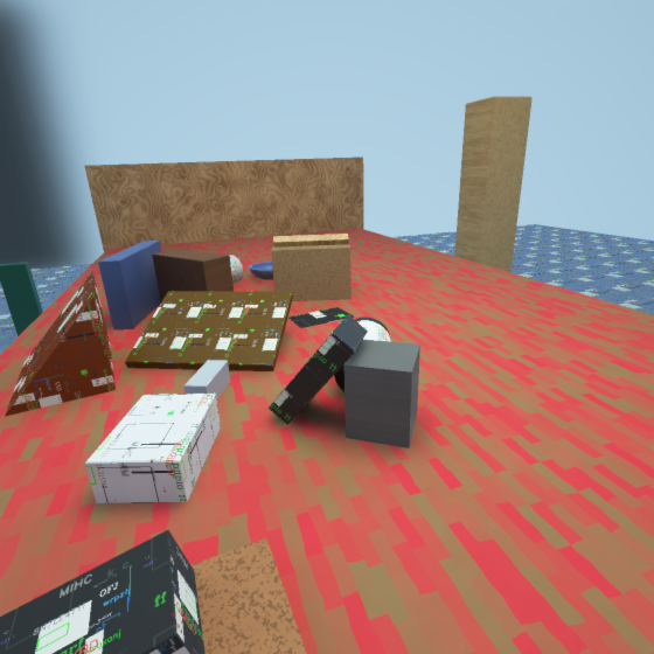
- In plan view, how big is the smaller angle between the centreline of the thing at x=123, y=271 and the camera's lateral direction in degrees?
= 86
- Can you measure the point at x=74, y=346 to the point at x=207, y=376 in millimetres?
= 131
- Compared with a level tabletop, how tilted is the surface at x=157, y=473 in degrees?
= 90
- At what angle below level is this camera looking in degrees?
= 21
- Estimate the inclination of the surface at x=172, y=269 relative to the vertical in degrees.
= 0
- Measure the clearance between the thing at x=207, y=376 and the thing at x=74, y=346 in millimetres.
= 92
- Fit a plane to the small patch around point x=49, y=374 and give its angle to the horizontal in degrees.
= 90
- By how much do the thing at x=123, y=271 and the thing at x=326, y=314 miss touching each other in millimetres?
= 219
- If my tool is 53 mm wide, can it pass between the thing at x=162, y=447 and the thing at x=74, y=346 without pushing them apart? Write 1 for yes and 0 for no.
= 1
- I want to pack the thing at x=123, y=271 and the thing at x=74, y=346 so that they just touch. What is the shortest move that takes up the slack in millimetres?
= 59
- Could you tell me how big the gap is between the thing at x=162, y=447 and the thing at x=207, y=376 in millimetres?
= 28
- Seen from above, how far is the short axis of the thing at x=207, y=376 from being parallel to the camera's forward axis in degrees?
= 82
